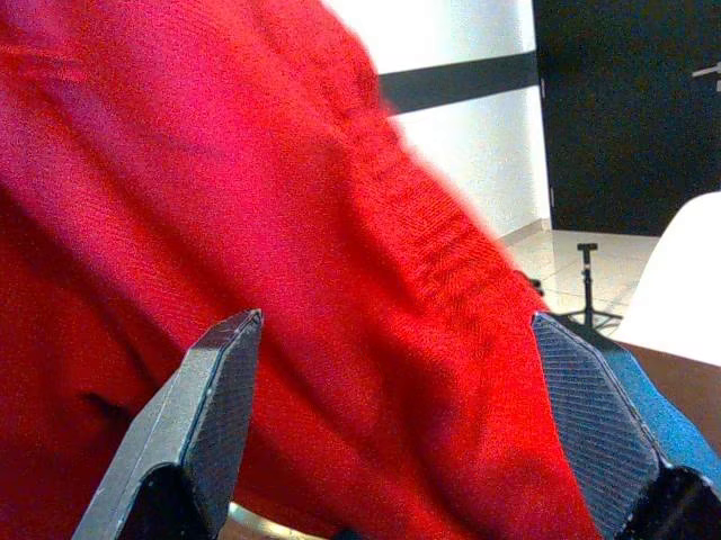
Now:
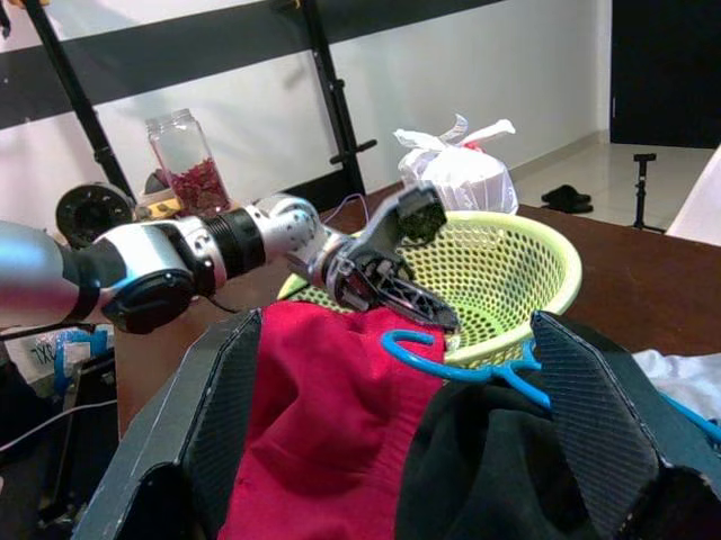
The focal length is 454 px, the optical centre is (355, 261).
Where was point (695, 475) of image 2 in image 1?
on the gripper
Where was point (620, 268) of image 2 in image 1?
hidden
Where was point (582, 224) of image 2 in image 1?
hidden
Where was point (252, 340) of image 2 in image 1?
on the gripper
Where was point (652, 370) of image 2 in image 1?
hidden
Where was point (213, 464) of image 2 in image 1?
on the gripper
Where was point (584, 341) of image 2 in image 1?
on the gripper
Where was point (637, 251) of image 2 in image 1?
hidden
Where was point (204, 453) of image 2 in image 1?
on the gripper
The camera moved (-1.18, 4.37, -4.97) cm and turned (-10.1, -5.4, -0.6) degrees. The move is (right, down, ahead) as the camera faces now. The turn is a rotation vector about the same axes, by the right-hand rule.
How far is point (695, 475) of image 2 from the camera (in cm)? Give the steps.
Same point in image 1: it moves with the camera, so can't triangulate
Estimated depth: about 6.1 cm
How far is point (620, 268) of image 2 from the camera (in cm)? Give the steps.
Same point in image 1: hidden, so can't triangulate
Estimated depth: about 53.9 cm
